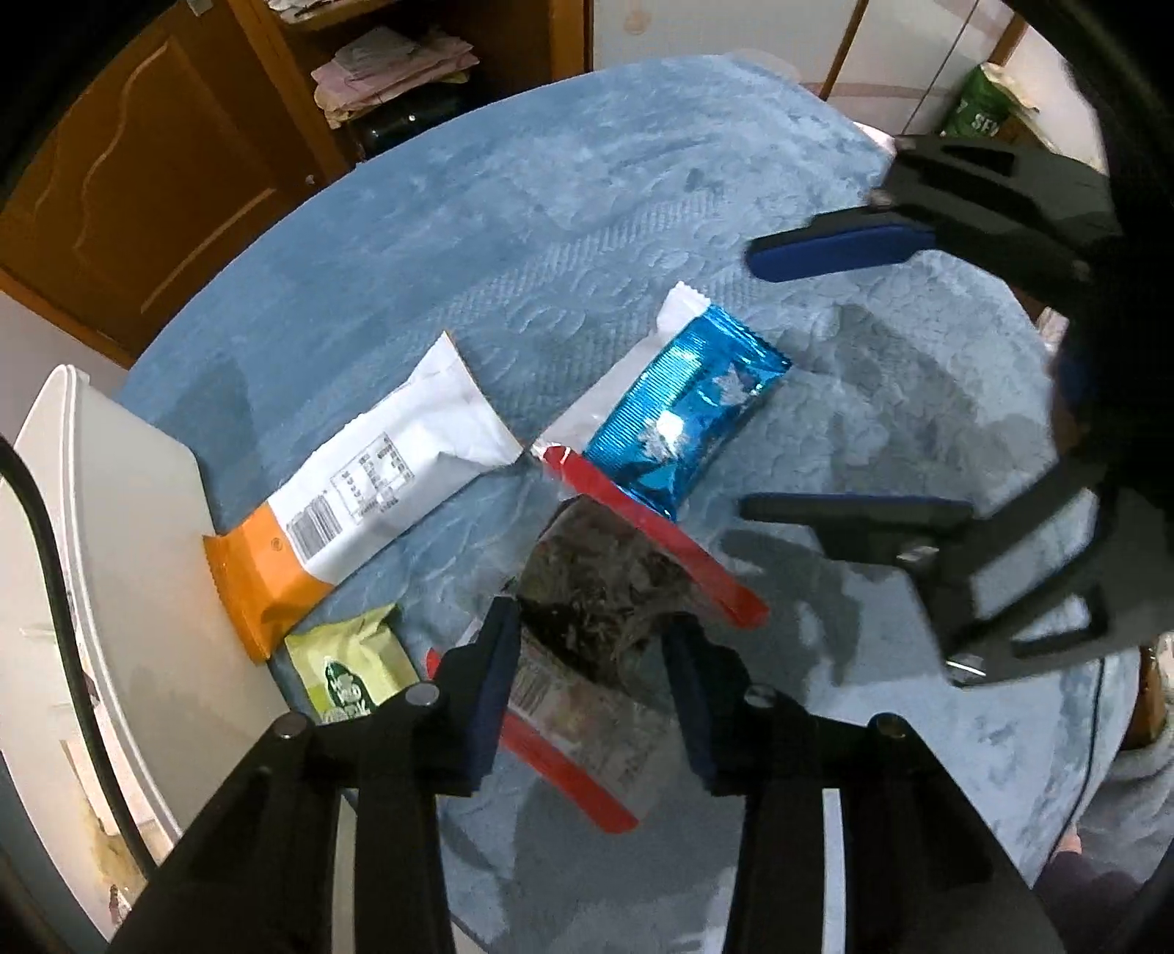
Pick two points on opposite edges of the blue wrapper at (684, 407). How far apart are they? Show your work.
True span ~ 3.3 cm
Endpoints: (640, 375), (726, 439)
Span in pixels = sqrt((726 - 640)**2 + (439 - 375)**2) = 107 px
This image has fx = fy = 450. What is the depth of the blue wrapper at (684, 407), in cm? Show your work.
Distance from the camera = focal length * true span / span in pixels = 450 * 3.3 / 107 = 13.9 cm
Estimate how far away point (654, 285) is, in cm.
16.2
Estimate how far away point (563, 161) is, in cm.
17.6
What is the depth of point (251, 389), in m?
0.157
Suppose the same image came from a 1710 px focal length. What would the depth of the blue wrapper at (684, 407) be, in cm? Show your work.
Distance from the camera = focal length * true span / span in pixels = 1710 * 3.3 / 107 = 52.7 cm
